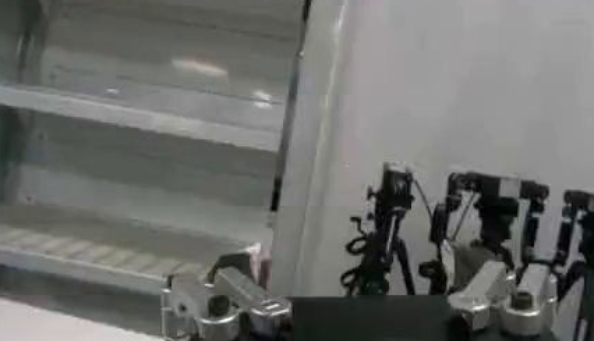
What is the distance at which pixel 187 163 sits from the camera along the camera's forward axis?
145.0cm

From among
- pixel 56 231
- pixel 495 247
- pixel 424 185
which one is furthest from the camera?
pixel 424 185

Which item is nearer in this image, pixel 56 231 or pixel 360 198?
pixel 56 231

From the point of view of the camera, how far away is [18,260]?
1144 millimetres

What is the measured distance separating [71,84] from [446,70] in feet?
3.95

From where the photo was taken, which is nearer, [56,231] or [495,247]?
[495,247]

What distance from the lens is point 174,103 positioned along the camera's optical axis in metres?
1.47

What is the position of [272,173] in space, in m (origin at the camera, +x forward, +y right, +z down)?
(1.404, -0.070, 0.008)

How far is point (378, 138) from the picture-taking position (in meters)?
1.54

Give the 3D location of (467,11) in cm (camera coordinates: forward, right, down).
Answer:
(146.5, 56.6, -52.6)

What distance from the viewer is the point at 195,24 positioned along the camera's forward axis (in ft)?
4.70

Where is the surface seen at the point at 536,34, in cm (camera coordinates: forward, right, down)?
(143.9, 79.0, -45.1)

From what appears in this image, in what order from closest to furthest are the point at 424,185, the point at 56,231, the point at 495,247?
1. the point at 495,247
2. the point at 56,231
3. the point at 424,185

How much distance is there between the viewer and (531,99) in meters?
1.46

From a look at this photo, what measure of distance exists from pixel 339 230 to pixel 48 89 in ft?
3.17

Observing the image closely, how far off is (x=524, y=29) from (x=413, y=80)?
0.40 m

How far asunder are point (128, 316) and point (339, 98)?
942mm

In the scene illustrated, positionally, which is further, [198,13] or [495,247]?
[198,13]

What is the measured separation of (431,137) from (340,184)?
344mm

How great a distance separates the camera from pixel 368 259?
43.27 inches

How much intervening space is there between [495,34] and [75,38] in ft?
4.42

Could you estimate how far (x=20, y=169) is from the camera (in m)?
1.54

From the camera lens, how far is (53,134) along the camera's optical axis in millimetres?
1519
